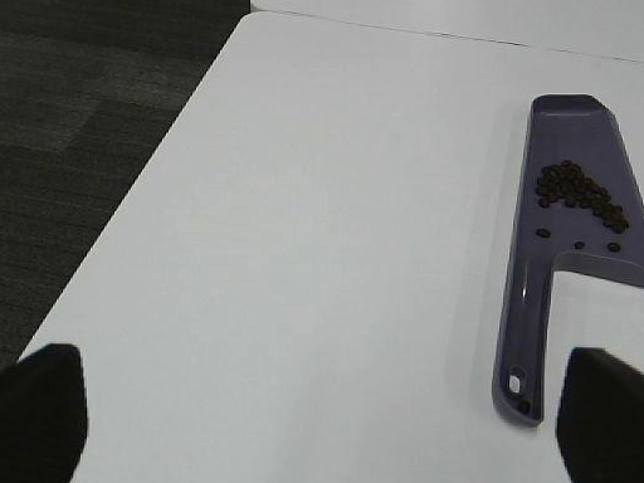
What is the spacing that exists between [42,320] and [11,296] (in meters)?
0.109

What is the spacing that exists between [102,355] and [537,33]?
1.911ft

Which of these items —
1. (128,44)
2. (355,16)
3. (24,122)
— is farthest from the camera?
(128,44)

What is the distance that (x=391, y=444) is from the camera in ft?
1.250

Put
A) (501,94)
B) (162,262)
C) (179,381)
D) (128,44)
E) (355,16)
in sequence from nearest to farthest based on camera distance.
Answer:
(179,381), (162,262), (501,94), (355,16), (128,44)

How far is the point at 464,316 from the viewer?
445 millimetres

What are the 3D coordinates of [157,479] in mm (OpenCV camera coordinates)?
(-95, 137, 365)

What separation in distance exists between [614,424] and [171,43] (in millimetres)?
2245

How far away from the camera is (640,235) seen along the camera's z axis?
0.497m

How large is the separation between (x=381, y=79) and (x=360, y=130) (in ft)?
0.290

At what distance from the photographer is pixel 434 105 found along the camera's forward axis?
2.021ft

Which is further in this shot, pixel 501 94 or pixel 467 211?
pixel 501 94

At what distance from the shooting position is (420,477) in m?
0.368

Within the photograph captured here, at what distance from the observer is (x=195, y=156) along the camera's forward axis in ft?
1.829

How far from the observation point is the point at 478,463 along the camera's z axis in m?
0.374

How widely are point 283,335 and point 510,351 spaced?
0.504ft

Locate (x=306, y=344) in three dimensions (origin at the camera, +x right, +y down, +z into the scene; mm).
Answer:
(-11, 70, 427)

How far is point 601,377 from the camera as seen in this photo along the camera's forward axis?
106mm

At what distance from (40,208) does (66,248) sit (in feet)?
0.560

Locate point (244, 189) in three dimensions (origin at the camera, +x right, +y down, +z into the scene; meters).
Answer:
(-0.066, -0.045, 0.529)

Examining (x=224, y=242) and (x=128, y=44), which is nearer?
(x=224, y=242)

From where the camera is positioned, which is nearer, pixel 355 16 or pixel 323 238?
pixel 323 238

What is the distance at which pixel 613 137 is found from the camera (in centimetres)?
58.1
